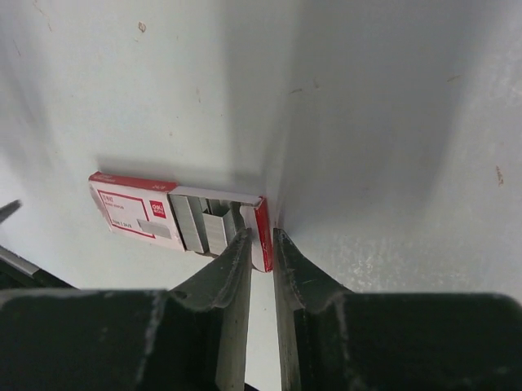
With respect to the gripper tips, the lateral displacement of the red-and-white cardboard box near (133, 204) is 7.3 centimeters to the left.
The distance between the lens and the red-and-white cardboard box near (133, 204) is 17.9 centimeters.
